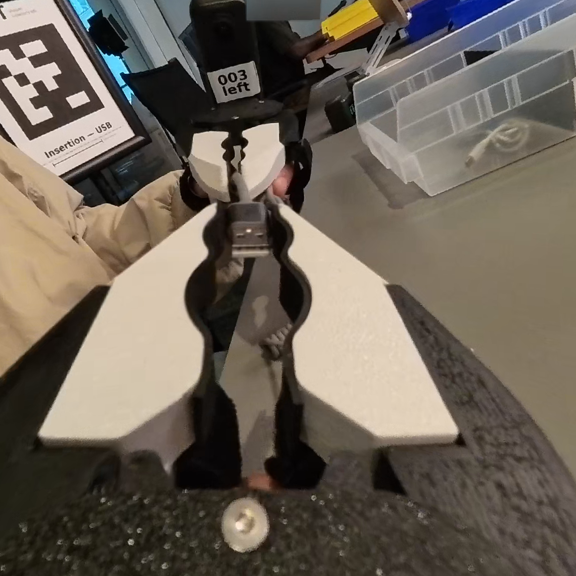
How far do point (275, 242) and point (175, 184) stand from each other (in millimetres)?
289

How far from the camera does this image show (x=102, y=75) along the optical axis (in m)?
0.656

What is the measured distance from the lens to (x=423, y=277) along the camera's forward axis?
30.6 centimetres

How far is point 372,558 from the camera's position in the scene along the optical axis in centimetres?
5.1

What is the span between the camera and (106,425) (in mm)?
65

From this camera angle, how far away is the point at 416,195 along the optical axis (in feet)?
1.361

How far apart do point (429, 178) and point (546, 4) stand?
11.92 inches

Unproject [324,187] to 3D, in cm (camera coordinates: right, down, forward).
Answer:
(4.7, -14.5, 55.2)

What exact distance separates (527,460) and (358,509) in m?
0.029

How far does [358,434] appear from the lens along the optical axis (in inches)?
2.68

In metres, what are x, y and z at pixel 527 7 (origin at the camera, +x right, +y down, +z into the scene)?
(0.283, -0.338, 0.473)

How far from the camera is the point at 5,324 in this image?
0.303 meters

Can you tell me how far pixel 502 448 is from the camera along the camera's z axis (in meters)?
0.068

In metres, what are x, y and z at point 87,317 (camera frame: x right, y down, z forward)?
(-0.043, 0.005, 0.083)

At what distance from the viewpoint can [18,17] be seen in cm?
55.5
